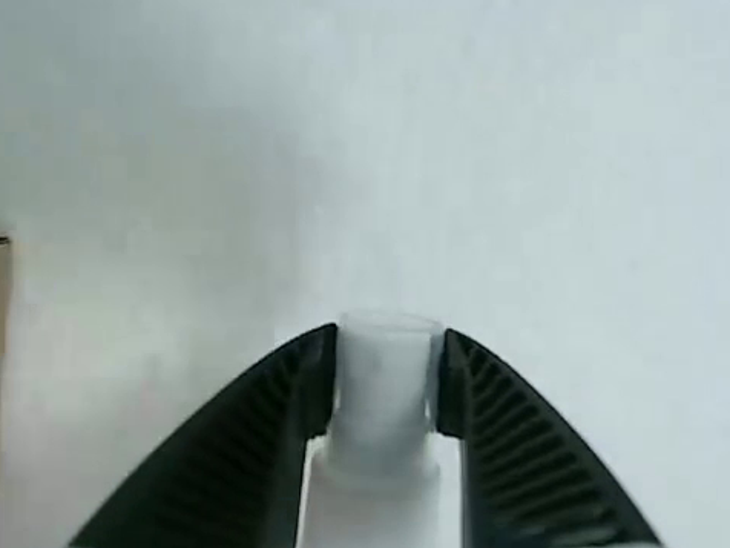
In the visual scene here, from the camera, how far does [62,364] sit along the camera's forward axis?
16.9 cm

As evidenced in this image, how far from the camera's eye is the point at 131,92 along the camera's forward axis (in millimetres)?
161

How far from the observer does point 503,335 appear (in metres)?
0.173

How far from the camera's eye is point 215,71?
0.530 ft

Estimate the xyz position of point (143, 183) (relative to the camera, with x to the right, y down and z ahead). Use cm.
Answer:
(-5.1, -2.1, 16.4)

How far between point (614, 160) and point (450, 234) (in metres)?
0.045

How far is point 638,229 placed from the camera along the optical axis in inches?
6.74

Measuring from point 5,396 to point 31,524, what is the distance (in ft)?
0.106

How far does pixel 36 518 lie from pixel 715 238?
0.182 metres

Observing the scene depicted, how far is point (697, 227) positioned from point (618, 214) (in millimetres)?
21

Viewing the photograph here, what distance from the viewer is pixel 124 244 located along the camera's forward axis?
0.544ft

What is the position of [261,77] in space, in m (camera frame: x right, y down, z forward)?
(-0.024, -0.045, 0.162)

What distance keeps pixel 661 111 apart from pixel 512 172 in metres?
0.040

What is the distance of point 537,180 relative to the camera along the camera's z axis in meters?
0.168

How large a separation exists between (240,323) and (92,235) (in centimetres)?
3.9

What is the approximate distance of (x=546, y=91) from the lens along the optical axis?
165 millimetres

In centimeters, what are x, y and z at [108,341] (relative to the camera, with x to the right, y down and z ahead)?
(-6.1, 1.6, 16.8)

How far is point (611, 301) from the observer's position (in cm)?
17.4
